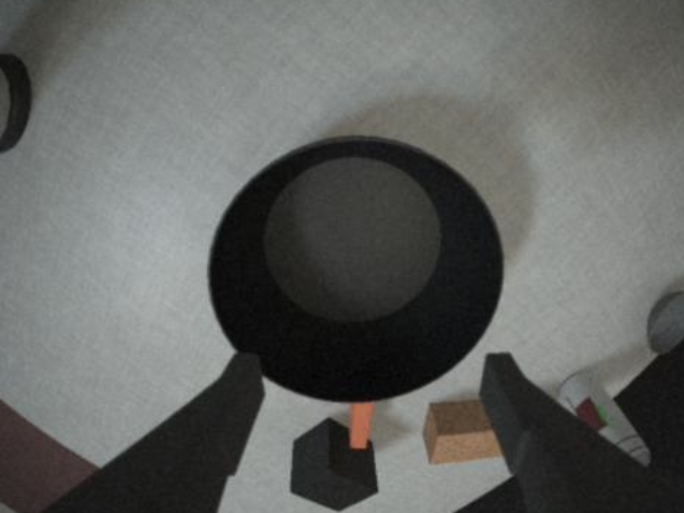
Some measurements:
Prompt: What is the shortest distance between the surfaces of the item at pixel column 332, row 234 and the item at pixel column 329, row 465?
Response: 99mm.

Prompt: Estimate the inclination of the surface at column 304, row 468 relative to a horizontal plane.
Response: 90°.

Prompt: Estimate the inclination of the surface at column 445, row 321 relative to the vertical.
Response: 15°.

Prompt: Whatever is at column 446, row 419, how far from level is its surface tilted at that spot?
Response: 90°.

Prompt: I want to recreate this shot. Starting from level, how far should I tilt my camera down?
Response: 66°.

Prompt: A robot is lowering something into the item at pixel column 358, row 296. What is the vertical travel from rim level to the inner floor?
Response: 72mm.

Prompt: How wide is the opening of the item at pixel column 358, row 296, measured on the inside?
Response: 171mm.

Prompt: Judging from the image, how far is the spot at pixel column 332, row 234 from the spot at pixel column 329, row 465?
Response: 204mm.

